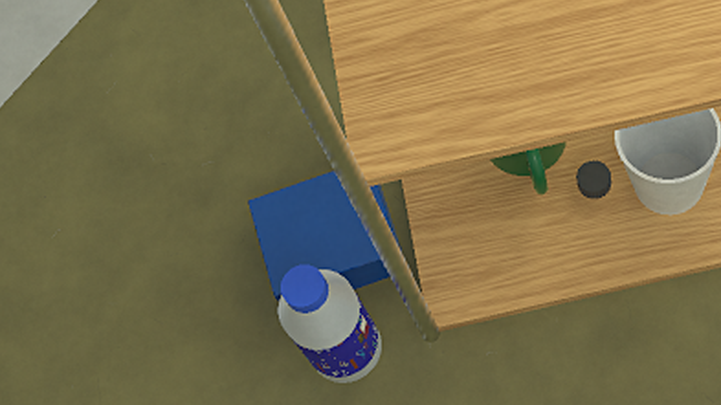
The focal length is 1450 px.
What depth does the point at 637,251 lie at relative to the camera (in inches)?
42.65

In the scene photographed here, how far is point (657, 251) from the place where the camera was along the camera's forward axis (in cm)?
108.0

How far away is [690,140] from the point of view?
107.8cm

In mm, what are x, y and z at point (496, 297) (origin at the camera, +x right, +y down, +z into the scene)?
(102, 72, 1092)

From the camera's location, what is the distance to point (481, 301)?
109.4cm

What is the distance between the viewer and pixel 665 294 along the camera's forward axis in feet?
3.531

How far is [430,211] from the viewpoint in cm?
113.1

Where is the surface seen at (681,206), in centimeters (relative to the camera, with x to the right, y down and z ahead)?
(23.9, 0.3, 106.9)

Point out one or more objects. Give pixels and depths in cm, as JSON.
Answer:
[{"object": "cap", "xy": [593, 180], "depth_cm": 109.8}, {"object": "bottle", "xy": [329, 323], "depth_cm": 100.6}, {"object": "box", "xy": [318, 231], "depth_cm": 110.9}, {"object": "cup", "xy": [670, 158], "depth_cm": 110.3}]

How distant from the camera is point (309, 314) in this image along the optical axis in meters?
0.997

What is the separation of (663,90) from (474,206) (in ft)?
1.031

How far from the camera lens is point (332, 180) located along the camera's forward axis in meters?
1.124
